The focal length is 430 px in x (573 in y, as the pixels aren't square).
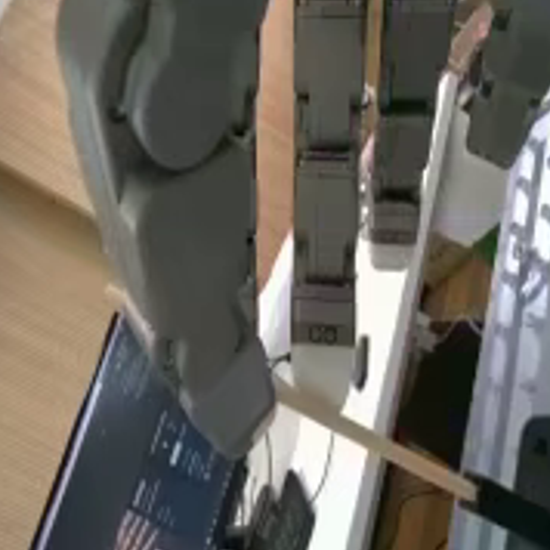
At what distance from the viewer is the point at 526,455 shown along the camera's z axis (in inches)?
7.20

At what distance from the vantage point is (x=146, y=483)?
822 millimetres

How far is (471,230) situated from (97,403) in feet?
2.355

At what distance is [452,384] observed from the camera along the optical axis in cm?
82.6

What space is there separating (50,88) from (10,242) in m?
0.689

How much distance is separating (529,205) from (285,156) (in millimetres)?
2467

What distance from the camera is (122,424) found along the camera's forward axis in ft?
2.746

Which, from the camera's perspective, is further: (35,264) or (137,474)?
(35,264)

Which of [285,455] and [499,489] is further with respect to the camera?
[285,455]

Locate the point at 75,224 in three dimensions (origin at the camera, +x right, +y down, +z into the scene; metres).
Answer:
(-1.150, -0.225, 2.518)

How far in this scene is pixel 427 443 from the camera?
85.4cm

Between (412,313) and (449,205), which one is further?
(449,205)

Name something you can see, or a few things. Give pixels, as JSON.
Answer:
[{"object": "clear ribbed wall", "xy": [539, 239]}, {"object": "chopstick", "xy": [375, 440]}]

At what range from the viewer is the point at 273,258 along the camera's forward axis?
99.33 inches

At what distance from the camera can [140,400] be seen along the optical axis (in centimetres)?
84.2

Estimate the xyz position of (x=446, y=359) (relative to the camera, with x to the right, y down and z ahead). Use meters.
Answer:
(0.361, 0.135, 0.873)

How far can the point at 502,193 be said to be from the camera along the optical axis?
639 mm

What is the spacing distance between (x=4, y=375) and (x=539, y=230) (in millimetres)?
2689
